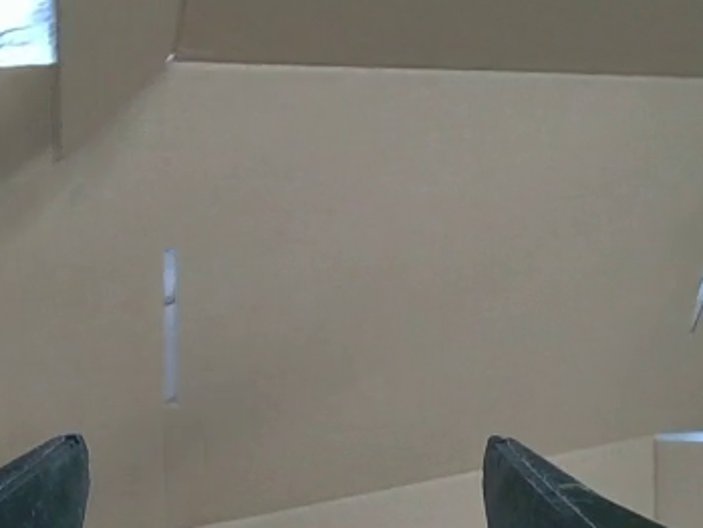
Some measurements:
[request] Please report the distance between the lens and the surface at 550,522. Report lengths in cm. Roughly is fine. Tell me briefly.
[reply] The camera is 11 centimeters from the surface at 550,522.
[request] what's the real distance the surface at 571,446 to the surface at 27,220
Report lengths in cm. Roughly is fine. Tell me briefly.
[reply] It comes to 28 centimeters.
[request] When you look at this photo, can you tell me which of the two, the surface at 27,220 or the surface at 43,466, is positioned farther away from the camera that took it? Tell me briefly.
[reply] the surface at 27,220
